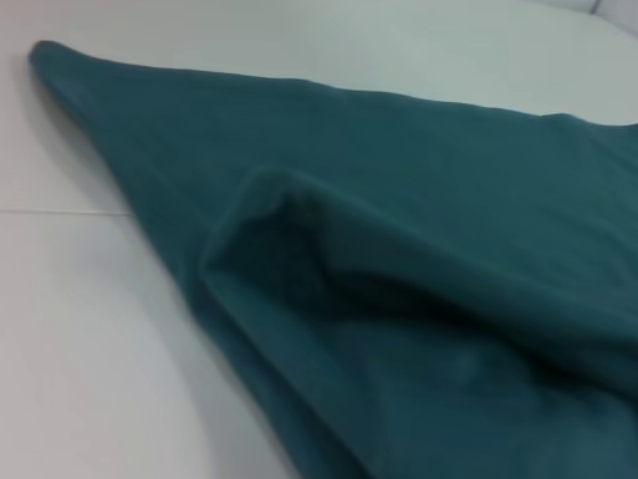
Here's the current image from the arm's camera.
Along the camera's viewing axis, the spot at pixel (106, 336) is 27.5 centimetres out.
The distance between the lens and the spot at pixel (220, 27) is 59.4 centimetres.
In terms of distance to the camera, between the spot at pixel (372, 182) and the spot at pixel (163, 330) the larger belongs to the spot at pixel (372, 182).
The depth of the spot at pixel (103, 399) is 25.0 centimetres.
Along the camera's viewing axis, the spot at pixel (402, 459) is 25.0 centimetres out.
